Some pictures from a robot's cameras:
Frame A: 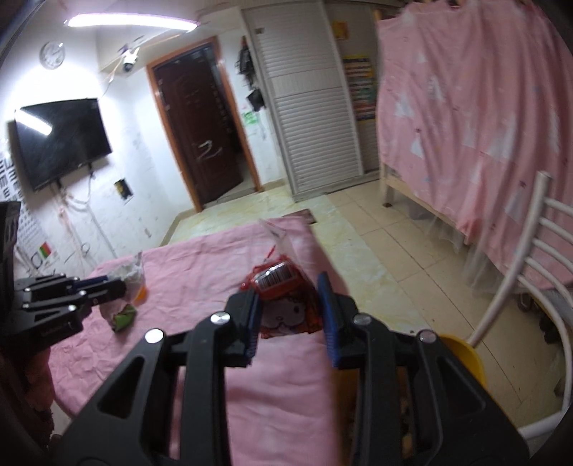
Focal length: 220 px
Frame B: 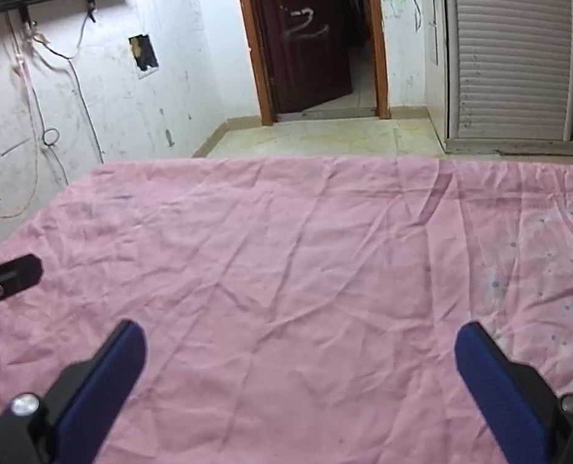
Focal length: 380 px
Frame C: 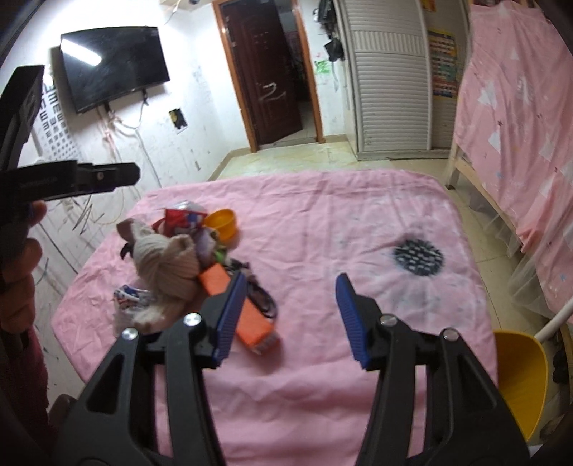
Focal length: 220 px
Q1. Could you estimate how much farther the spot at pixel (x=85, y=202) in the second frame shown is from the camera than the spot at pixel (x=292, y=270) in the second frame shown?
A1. 0.12 m

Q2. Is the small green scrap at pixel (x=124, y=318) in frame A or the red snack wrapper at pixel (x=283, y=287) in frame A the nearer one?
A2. The red snack wrapper

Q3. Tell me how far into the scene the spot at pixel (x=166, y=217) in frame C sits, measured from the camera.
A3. 0.19 m

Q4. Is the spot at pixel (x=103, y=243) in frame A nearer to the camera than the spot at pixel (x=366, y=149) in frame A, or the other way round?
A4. The spot at pixel (x=103, y=243) in frame A

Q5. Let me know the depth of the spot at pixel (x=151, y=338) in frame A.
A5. 0.06 m

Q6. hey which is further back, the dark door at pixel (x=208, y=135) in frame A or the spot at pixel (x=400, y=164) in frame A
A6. The dark door at pixel (x=208, y=135) in frame A

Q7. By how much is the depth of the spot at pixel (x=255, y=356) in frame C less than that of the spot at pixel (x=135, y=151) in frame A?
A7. 1.71 m

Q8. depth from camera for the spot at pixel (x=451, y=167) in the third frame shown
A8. 1.30 m

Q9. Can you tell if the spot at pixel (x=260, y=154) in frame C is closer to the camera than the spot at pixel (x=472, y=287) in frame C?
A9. No

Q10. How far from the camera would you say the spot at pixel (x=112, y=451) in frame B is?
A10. 0.14 m

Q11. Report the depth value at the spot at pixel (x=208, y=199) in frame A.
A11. 2.72 m

